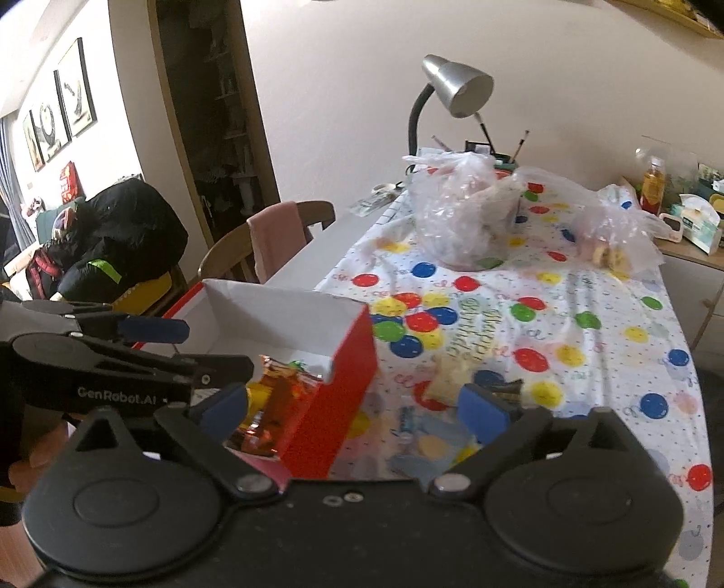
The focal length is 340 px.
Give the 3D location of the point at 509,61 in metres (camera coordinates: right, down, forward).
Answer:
(0.432, -0.695, 0.685)

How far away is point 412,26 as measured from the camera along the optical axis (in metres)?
0.725

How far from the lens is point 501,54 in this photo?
68.3cm

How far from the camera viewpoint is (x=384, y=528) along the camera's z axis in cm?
4.6

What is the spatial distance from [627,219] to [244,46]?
2.784m

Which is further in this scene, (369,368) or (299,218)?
(299,218)

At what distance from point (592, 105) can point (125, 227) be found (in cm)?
209.7

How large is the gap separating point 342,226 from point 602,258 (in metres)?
0.600

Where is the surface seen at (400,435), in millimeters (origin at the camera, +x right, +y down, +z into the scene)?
(50, 142, 355)

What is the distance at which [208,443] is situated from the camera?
67 mm

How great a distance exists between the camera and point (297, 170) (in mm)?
1218

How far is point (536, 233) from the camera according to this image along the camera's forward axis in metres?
0.655

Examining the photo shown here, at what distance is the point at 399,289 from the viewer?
57.2 centimetres

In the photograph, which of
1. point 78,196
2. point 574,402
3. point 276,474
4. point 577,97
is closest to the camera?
point 276,474

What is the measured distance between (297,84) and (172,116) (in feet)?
4.073

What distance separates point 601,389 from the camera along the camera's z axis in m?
0.341

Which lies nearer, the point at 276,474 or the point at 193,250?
the point at 276,474
